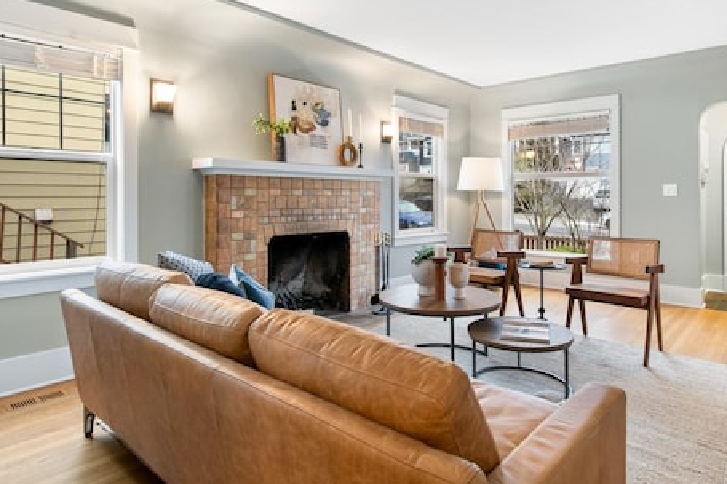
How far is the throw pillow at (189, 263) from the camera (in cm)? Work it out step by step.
Endpoints: (157, 255), (213, 272)
True size ≈ 29.2 cm
Size in the image = √((213 - 157)² + (272 - 255)²) = 59 px
Focal length ≈ 470 px
Distance = focal length · true size / size in the image = 470 · 29.2 / 59 = 232.6 cm
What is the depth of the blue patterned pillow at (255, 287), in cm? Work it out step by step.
Endpoints: (229, 271), (275, 307)
True size ≈ 27.6 cm
Size in the image = √((275 - 229)² + (307 - 271)²) = 58 px
Distance = focal length · true size / size in the image = 470 · 27.6 / 58 = 223.7 cm
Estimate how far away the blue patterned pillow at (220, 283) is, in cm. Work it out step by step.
Endpoints: (194, 282), (246, 295)
True size ≈ 22.5 cm
Size in the image = √((246 - 194)² + (295 - 282)²) = 54 px
Distance = focal length · true size / size in the image = 470 · 22.5 / 54 = 195.8 cm
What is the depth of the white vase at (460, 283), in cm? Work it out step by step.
Endpoints: (458, 262), (458, 299)
True size ≈ 23.4 cm
Size in the image = 299 - 262 = 37 px
Distance = focal length · true size / size in the image = 470 · 23.4 / 37 = 297.2 cm
